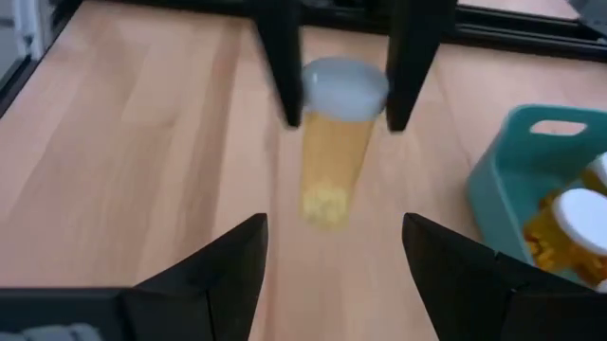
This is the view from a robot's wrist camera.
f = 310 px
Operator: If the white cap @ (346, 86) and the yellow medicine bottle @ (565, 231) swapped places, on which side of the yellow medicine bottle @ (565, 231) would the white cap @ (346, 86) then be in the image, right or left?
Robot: right
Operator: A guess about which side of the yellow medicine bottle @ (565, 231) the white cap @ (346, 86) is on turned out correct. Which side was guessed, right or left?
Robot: left
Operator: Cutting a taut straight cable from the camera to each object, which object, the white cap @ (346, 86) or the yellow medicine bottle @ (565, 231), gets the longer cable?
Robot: the yellow medicine bottle
